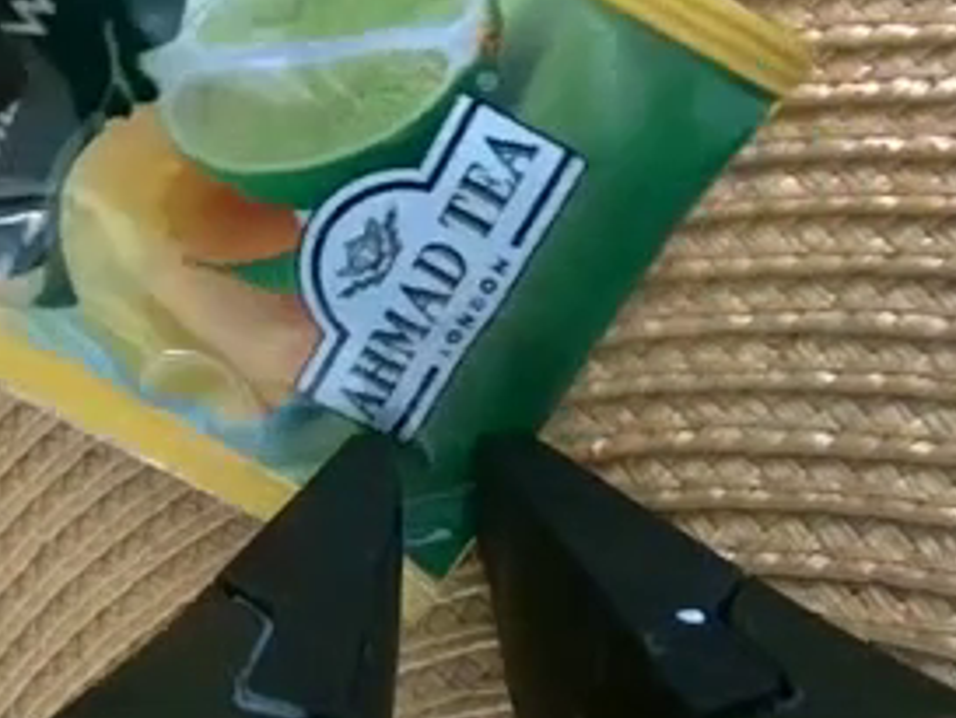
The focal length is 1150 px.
If the image were rotated a full 360 degrees, which side would the yellow-and-green tea sachet @ (292, 64) be on, right or left? Left
If a cursor that belongs on the white logo sat on the yellow-and-green tea sachet @ (292, 64) instead, which way would it be off, right or left? Left
